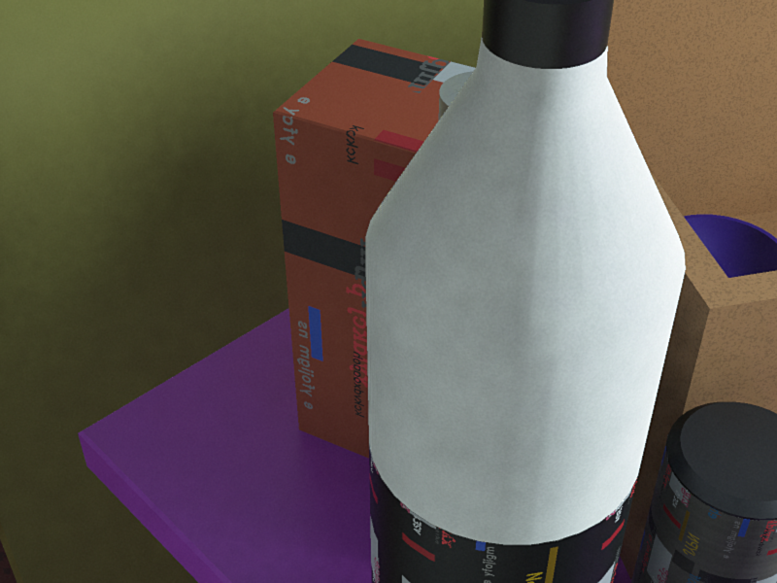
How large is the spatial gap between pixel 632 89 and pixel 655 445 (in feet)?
0.816

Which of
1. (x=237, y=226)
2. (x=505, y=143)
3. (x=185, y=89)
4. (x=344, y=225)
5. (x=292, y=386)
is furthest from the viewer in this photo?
(x=237, y=226)

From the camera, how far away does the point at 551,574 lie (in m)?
0.327

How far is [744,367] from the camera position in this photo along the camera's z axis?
15.62 inches

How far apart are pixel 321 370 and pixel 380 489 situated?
7.15 inches

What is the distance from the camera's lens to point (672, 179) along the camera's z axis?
0.659 m

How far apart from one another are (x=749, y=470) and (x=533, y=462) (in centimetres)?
11.0

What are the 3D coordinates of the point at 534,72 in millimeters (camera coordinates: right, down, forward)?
(34, -50, 247)

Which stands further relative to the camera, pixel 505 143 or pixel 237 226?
pixel 237 226

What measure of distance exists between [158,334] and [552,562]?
550 mm

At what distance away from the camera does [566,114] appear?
0.828 feet

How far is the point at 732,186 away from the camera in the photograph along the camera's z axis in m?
0.674

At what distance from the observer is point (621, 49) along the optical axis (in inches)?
23.22

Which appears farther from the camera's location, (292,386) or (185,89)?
(185,89)

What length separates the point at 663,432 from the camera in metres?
0.426

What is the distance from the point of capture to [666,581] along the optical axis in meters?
0.394

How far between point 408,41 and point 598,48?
632mm

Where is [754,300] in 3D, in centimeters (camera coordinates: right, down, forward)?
(12.8, 0.3, 37.5)

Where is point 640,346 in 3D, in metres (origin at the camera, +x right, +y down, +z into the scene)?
(0.065, 0.014, 0.276)

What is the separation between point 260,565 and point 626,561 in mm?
167

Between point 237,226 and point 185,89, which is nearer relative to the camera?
point 185,89

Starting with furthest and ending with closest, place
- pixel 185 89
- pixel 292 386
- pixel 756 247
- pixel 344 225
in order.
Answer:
pixel 185 89 > pixel 756 247 > pixel 292 386 > pixel 344 225

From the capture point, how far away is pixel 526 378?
270 millimetres
